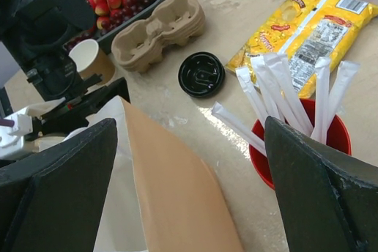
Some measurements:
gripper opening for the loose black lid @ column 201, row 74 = 3.5 inches
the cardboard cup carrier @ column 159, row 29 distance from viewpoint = 23.8 inches
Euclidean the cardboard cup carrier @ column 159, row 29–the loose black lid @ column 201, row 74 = 5.3 inches
